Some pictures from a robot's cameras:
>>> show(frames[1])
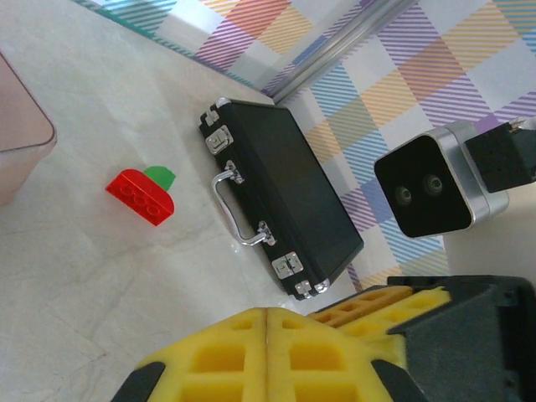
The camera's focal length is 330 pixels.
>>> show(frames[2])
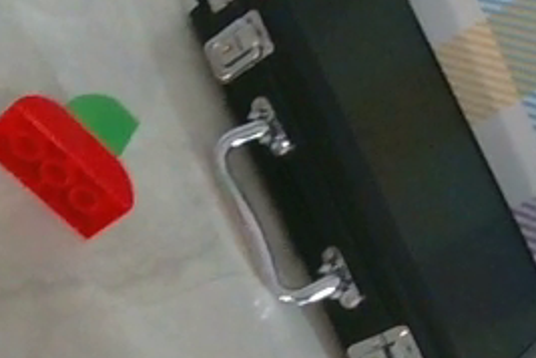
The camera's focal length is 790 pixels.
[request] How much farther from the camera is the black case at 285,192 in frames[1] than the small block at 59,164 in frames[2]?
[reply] 12.8 centimetres
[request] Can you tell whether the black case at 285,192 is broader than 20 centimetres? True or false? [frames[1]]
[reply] true
